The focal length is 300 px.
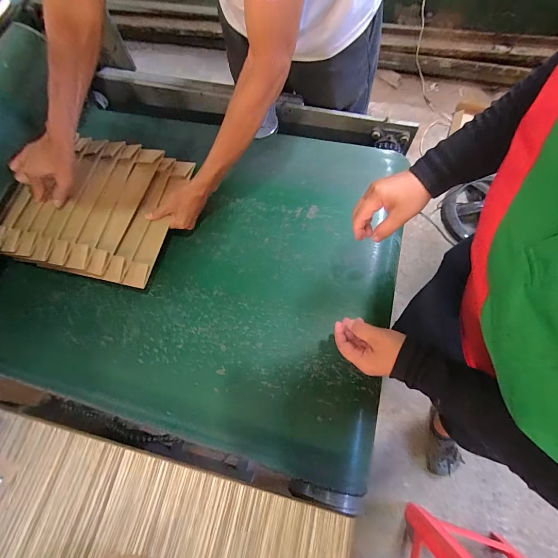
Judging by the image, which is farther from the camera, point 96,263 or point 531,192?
point 96,263

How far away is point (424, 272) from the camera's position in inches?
52.47

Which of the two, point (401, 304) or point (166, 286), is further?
point (401, 304)

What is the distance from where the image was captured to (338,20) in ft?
1.99

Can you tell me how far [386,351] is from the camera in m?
0.40

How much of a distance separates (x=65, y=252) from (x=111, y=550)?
51.4 centimetres

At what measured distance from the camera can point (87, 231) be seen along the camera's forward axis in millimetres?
632

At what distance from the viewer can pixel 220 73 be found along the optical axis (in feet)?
6.51

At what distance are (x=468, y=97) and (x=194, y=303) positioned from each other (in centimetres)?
187.4

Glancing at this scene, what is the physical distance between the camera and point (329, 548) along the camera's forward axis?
0.43 meters

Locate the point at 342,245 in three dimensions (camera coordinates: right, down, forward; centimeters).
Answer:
(13.3, -7.0, 64.0)

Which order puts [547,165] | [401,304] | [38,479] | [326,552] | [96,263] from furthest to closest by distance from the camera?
[401,304] > [96,263] > [38,479] > [326,552] > [547,165]

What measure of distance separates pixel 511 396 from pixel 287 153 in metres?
0.64

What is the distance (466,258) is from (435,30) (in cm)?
181.5

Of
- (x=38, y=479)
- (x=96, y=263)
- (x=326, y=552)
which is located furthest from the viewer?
(x=96, y=263)

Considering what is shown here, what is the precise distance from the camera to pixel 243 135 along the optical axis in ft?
1.75

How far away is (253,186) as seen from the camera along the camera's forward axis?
708 millimetres

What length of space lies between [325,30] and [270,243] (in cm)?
43.9

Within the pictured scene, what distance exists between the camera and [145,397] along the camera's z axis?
565 millimetres

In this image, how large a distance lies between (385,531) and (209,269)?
1.13 m

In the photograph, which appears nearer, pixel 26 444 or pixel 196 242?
pixel 26 444

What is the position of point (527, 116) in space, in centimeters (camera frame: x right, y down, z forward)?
(18.9, -12.3, 23.3)

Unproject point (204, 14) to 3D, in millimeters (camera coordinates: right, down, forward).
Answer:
(-462, -1641, 1919)
